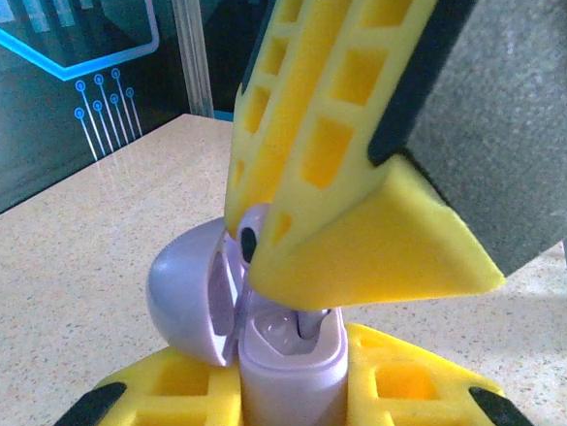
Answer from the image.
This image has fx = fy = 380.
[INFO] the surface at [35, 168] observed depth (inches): 22.4
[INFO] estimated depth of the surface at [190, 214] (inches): 20.5
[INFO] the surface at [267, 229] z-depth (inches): 2.6
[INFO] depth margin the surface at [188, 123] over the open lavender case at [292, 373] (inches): 28.4
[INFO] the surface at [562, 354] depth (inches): 12.9
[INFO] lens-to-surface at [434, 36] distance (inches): 1.6
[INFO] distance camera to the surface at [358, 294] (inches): 2.6
